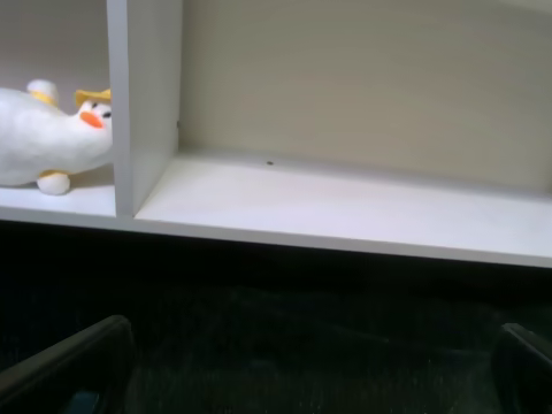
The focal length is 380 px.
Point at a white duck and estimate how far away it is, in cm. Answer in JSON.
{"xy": [28, 144], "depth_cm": 29.2}
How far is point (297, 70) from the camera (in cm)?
45.0
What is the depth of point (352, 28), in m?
0.43
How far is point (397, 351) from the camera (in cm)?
34.7
